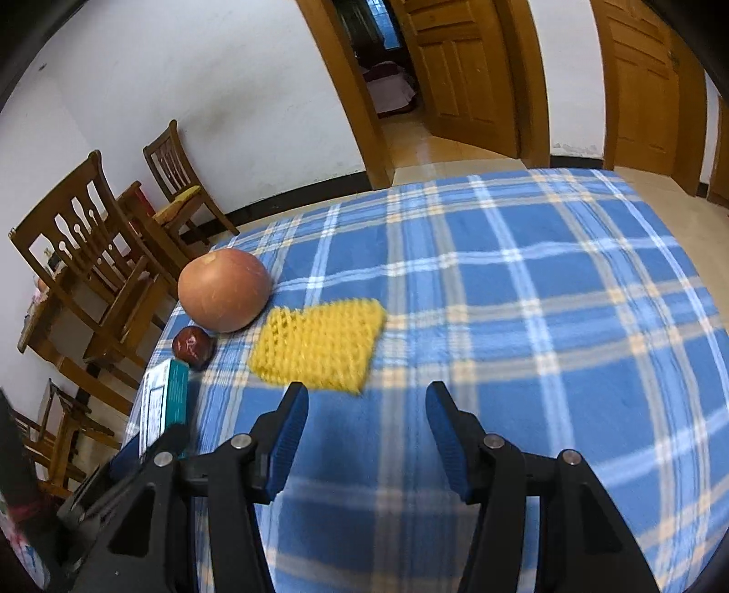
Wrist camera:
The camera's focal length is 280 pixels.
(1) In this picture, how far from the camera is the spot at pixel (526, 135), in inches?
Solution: 41.0 in or so.
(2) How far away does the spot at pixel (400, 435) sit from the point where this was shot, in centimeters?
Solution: It's roughly 13.1 cm from the lens.
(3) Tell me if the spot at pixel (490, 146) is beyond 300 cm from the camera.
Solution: No
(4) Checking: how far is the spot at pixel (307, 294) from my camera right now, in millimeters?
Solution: The spot at pixel (307, 294) sits about 216 mm away.
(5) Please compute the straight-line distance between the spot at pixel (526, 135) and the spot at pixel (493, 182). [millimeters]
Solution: 1346 mm
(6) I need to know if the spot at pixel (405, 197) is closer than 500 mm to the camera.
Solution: Yes
